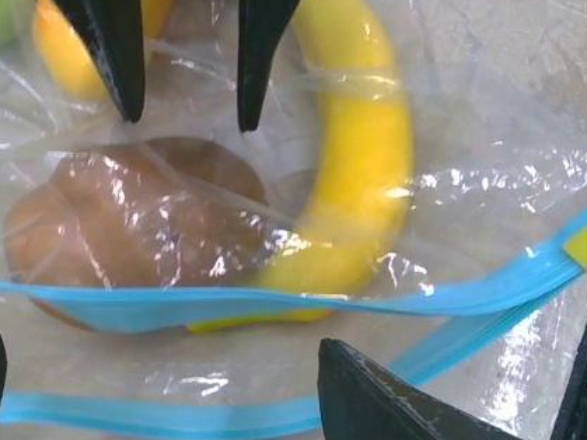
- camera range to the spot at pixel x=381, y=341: 0.224 m
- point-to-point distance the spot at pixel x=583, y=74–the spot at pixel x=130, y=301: 0.206 m
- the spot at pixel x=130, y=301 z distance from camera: 0.175 m
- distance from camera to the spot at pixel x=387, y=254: 0.228 m
